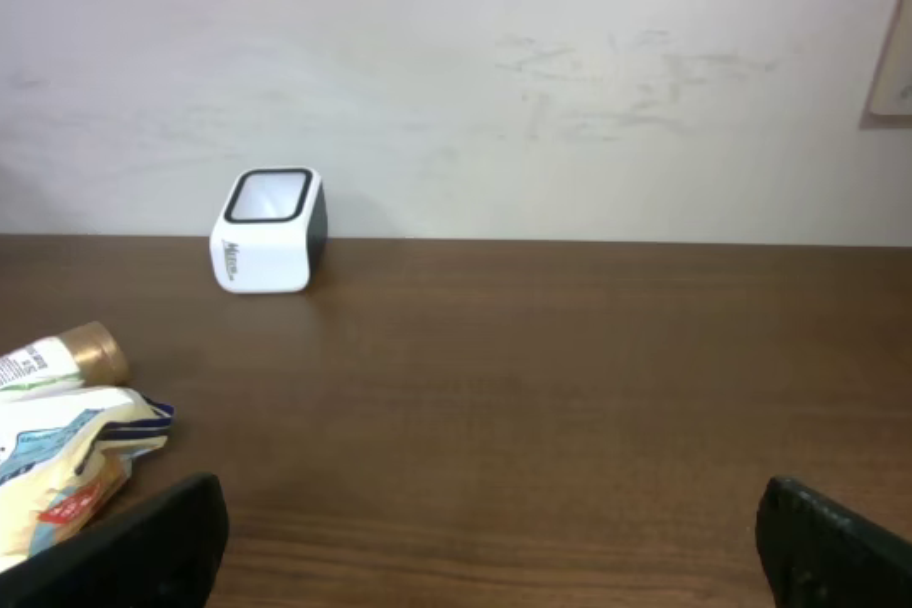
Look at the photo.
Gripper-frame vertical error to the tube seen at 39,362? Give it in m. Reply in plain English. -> The up/down move of the end effector in its own frame that lines it up with the tube seen at 39,362 is 0.113 m down.
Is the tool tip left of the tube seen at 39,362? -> No.
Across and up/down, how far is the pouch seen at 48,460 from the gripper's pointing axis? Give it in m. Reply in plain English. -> To center the pouch seen at 48,460 on the tool axis, the gripper moves 0.205 m left and 0.100 m down.
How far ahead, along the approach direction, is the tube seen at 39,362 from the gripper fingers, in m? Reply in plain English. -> Counting only the direction the gripper points, the tube seen at 39,362 is ahead of the jaw tips by 0.234 m.
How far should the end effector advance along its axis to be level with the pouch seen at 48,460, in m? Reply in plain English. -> The axial distance from the jaws to the pouch seen at 48,460 is 0.125 m.
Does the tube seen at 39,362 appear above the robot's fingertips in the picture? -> Yes.
